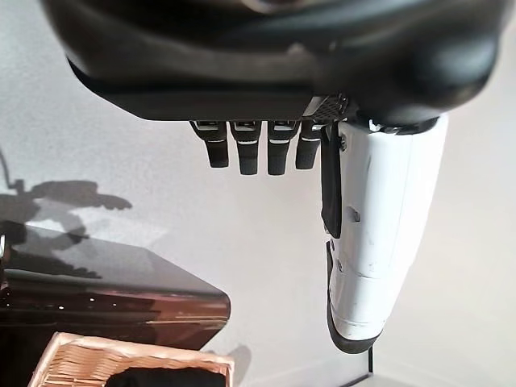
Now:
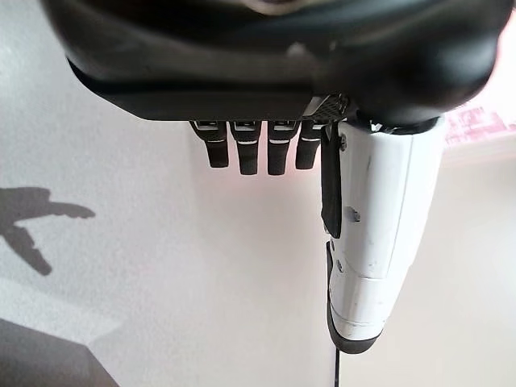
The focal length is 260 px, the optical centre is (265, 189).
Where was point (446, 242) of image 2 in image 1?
[491, 117]
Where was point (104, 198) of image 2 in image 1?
[118, 122]
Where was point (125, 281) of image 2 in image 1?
[162, 195]
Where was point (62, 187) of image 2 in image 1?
[76, 115]
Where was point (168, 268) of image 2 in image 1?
[199, 182]
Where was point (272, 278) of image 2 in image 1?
[304, 184]
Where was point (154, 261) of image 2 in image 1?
[184, 176]
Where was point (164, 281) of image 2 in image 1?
[199, 193]
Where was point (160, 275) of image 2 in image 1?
[193, 188]
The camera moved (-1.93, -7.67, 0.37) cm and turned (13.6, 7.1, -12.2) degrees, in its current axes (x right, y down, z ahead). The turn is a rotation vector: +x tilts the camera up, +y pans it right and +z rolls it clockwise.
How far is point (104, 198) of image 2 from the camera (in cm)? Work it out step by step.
Match in image 1: (118, 122)
Lens distortion: small
With the camera's turn undone = (118, 122) rotated by (-13.6, -7.1, 12.2) degrees = (93, 149)
Shift in y = 149 − 198 = -49 px
Pixels from centre = 149 − 189 = -40 px
Depth = (focal length × move down − pixels from centre × move ahead) / shift = (260 × (-7.67) − (-40) × 0.37) / (-49) = (-1994.2 − (-14.8)) / (-49) = -1979.4 / (-49) = 40.4 cm
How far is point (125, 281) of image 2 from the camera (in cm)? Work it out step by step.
Match in image 1: (162, 195)
Lens distortion: small
With the camera's turn undone = (162, 195) rotated by (-13.6, -7.1, 12.2) degrees = (114, 232)
Shift in y = 232 − 281 = -49 px
Pixels from centre = 232 − 189 = 43 px
Depth = (focal length × move down − pixels from centre × move ahead) / shift = (260 × (-7.67) − 43 × 0.37) / (-49) = (-1994.2 − 15.91) / (-49) = -2010.11 / (-49) = 41.0 cm
